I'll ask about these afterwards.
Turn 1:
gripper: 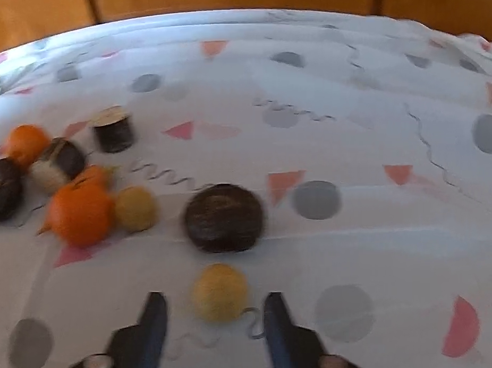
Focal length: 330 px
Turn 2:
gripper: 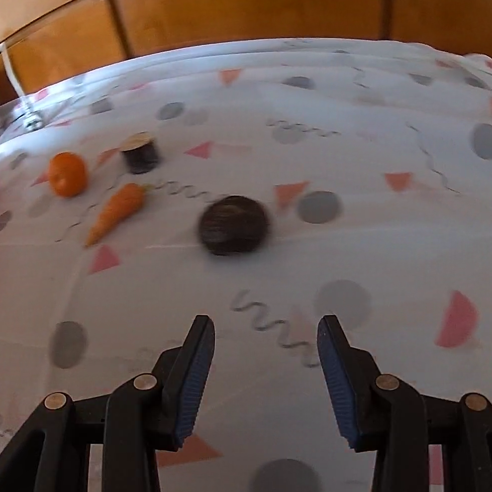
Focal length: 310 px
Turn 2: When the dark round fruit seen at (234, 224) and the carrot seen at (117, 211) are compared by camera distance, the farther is the carrot.
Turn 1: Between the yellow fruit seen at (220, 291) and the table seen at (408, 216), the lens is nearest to the yellow fruit.
